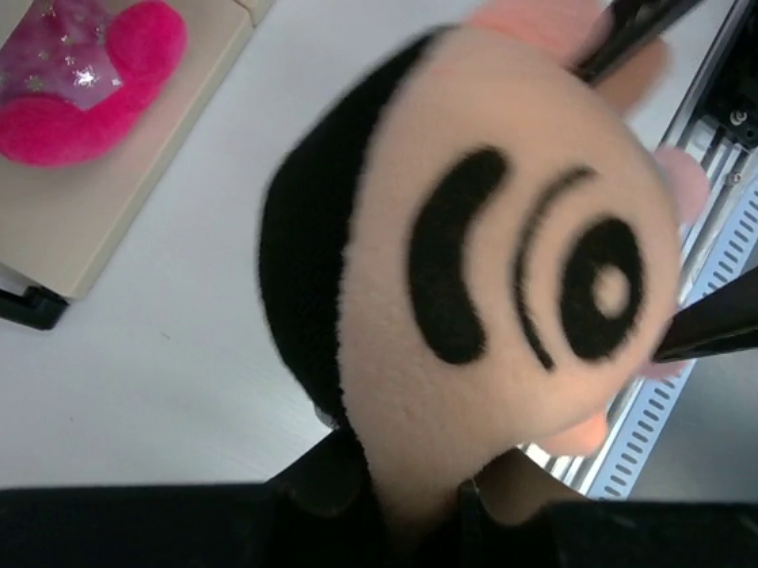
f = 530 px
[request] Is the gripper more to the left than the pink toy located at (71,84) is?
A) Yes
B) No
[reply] B)
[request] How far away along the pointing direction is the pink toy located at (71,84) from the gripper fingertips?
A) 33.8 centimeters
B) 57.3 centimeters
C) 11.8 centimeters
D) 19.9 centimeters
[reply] D)
